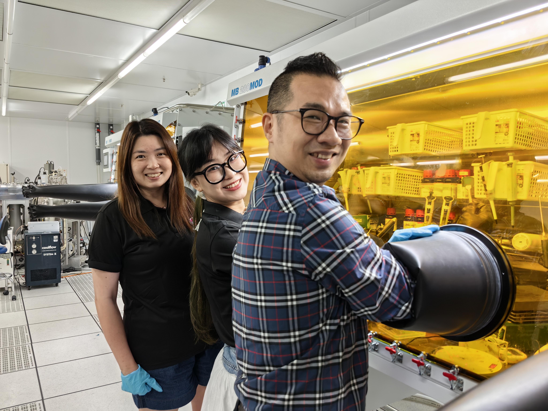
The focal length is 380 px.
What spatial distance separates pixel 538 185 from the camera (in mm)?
1252

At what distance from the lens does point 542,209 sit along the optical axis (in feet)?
4.16

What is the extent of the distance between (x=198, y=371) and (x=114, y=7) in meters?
3.71

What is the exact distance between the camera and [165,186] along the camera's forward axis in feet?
6.25

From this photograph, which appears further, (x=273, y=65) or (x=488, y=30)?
(x=273, y=65)

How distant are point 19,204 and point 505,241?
29.1ft

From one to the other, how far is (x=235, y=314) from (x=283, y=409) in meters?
0.27

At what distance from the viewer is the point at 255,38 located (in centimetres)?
469

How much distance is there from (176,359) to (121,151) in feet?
3.26

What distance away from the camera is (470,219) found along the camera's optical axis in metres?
1.54

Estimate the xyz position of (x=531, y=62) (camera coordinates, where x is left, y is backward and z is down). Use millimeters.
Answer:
(-819, -1217, -456)

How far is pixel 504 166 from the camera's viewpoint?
1.38 metres

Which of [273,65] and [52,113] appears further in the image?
[52,113]

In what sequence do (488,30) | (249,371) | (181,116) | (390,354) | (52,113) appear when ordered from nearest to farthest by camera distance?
(249,371), (488,30), (390,354), (181,116), (52,113)

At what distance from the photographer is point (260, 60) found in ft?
7.71

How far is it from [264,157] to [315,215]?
1.86 metres

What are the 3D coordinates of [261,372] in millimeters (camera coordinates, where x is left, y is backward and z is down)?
(32, -960, 419)

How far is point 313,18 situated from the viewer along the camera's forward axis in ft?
13.4

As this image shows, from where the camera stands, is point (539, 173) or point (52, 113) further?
point (52, 113)

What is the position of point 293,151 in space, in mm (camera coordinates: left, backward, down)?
(-52, -1015, -144)

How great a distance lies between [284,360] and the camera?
3.05ft

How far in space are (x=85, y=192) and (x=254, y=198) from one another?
192 cm

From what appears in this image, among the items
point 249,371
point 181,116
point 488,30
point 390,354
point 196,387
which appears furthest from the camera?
point 181,116
